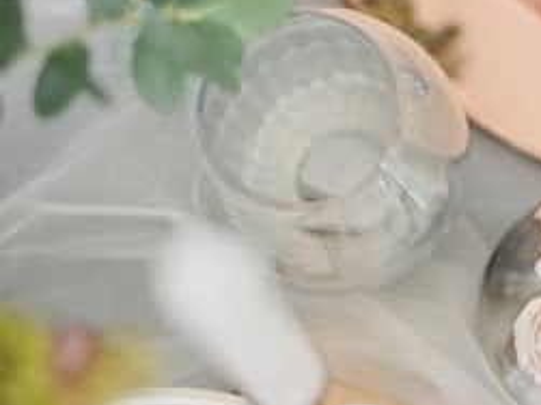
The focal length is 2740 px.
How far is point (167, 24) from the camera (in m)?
0.795
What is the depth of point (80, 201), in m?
1.005
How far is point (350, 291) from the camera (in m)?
0.991
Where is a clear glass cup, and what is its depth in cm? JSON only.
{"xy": [333, 149], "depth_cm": 95.8}
